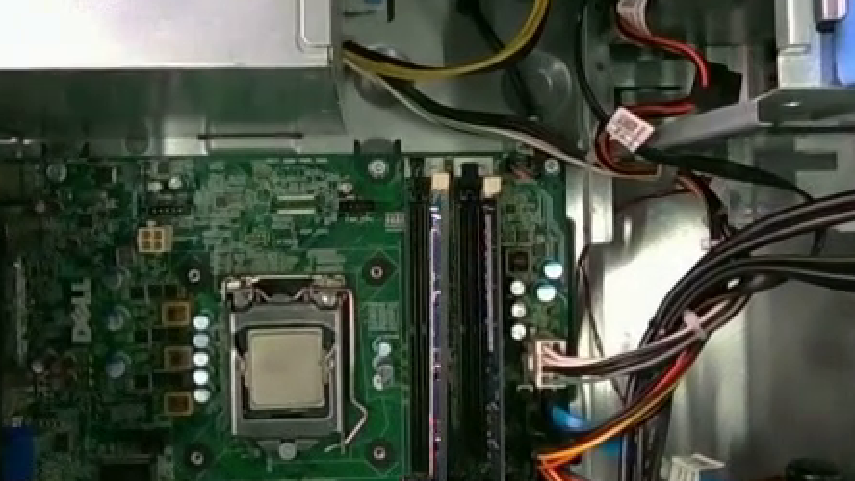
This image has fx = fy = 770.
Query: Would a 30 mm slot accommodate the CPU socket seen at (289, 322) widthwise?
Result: No.
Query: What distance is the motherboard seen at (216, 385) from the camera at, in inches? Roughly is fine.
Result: About 12 in.
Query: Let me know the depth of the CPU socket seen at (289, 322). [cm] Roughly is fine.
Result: Roughly 31 cm.
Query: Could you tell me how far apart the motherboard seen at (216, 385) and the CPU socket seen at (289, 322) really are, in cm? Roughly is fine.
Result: It's about 4 cm.
